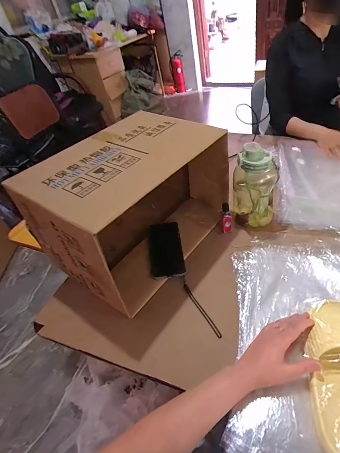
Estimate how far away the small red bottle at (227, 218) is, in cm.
70.1
